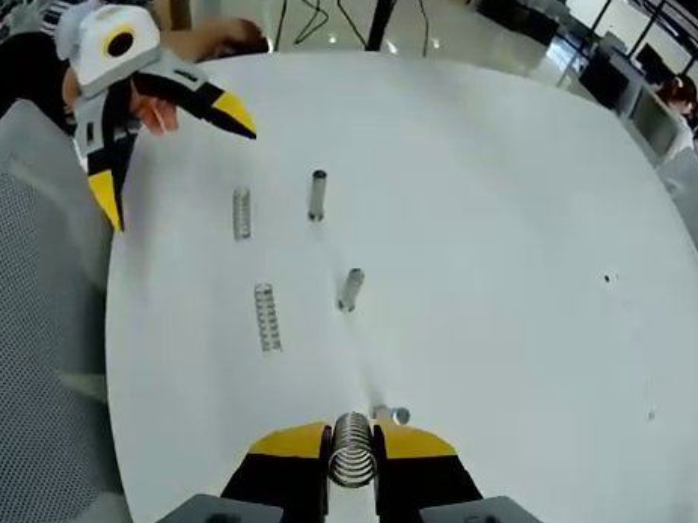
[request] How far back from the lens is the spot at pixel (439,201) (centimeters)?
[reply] 33.7 cm
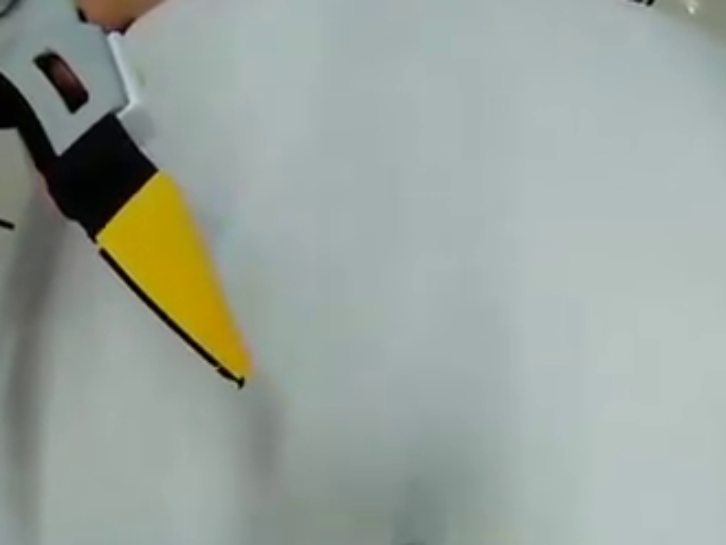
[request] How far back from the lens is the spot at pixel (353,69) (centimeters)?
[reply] 22.3 cm
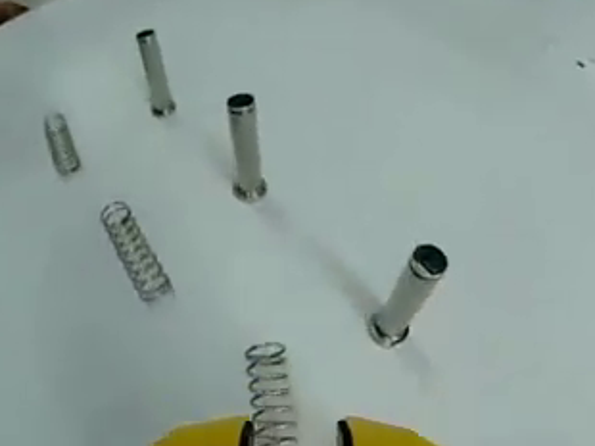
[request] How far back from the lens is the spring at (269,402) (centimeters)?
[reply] 14.2 cm
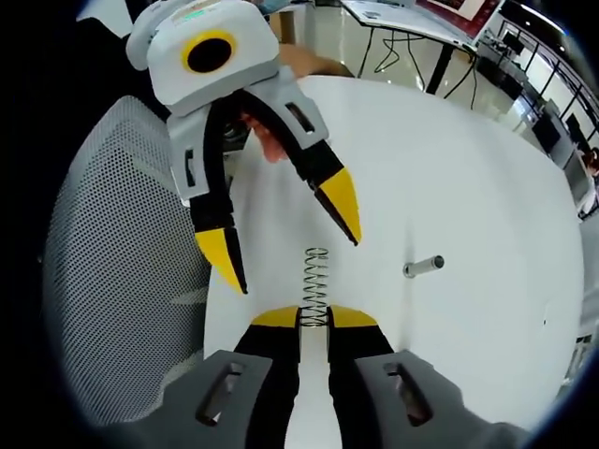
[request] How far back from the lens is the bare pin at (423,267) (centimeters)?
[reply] 14.9 cm
